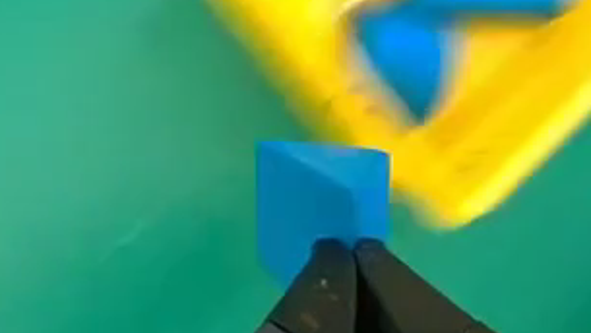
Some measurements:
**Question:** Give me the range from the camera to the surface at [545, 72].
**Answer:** approximately 186 millimeters

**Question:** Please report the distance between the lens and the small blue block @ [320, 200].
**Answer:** approximately 114 millimeters

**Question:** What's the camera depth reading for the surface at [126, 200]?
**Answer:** approximately 174 millimeters

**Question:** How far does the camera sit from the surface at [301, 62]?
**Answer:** approximately 175 millimeters

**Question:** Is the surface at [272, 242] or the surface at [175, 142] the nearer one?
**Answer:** the surface at [272, 242]

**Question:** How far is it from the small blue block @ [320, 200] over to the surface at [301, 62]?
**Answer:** approximately 70 millimeters

